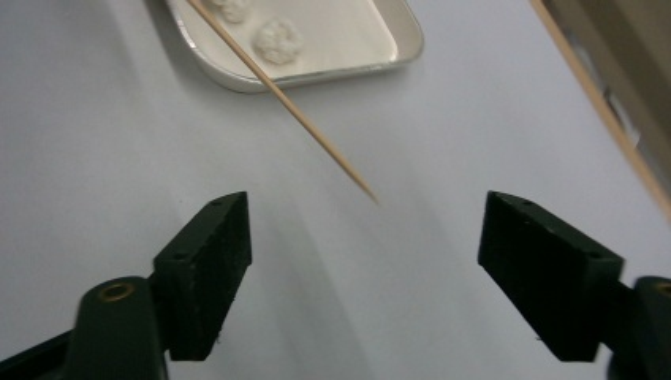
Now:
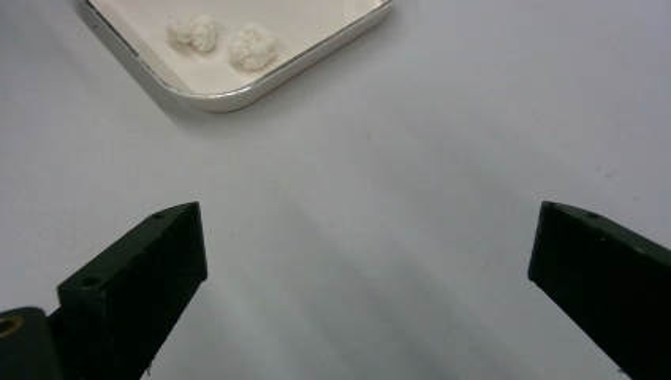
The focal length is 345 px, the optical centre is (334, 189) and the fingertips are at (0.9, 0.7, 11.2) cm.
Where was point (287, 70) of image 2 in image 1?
[305, 81]
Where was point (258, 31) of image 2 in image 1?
[291, 30]
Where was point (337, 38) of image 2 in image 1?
[353, 73]
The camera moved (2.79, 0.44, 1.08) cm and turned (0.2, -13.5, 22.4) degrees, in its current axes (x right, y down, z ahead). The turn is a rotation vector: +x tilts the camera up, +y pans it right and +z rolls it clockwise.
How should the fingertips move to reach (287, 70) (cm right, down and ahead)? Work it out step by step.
Same point in image 1: (305, 81)
Lens distortion: small
With the camera's turn undone = (305, 81) rotated by (-0.2, 13.5, -22.4) degrees = (346, 86)
Shift in x = 346 - 287 = 59 px
Pixels from centre = 346 - 334 = 12 px
Depth = (focal length × move right - pixels from centre × move ahead) / shift = (345 × 2.79 - 12 × 1.08) / 59 = (962.55 - 12.96) / 59 = 949.59 / 59 = 16.1 cm
Right of the camera = (x - centre x) × depth / focal length = (287 - 334) × 16.1 / 345 = -2.2 cm
Down from the camera = (y - centre y) × depth / focal length = (70 - 189) × 16.1 / 345 = -5.6 cm
Offset = (right, down, depth) - fingertips = (-2.2, -5.6, 16.1) - (0.9, 0.7, 11.2) = (-3.1, -6.3, 4.9) cm
Between the fingers? no
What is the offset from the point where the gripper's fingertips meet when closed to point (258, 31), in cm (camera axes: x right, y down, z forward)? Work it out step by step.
Same point in image 1: (291, 30)
Lens distortion: small
With the camera's turn undone = (291, 30) rotated by (-0.2, 13.5, -22.4) degrees = (315, 47)
Shift in x = 315 - 258 = 57 px
Pixels from centre = 315 - 334 = -19 px
Depth = (focal length × move right - pixels from centre × move ahead) / shift = (345 × 2.79 - (-19) × 1.08) / 57 = (962.55 - (-20.52)) / 57 = 983.07 / 57 = 17.2 cm
Right of the camera = (x - centre x) × depth / focal length = (258 - 334) × 17.2 / 345 = -3.8 cm
Down from the camera = (y - centre y) × depth / focal length = (31 - 189) × 17.2 / 345 = -7.9 cm
Offset = (right, down, depth) - fingertips = (-3.8, -7.9, 17.2) - (0.9, 0.7, 11.2) = (-4.7, -8.6, 6.0) cm
Between the fingers? no
